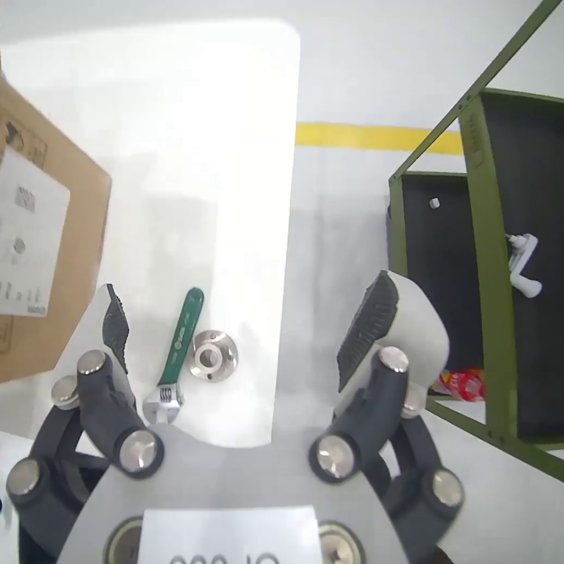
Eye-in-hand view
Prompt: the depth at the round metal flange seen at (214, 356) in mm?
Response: 288

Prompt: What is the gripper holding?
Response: The gripper is open and isn't holding anything.

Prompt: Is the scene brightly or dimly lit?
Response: The scene is brightly lit.

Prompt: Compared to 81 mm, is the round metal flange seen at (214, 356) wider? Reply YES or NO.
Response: NO.

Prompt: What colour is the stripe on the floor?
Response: The stripe is yellow.

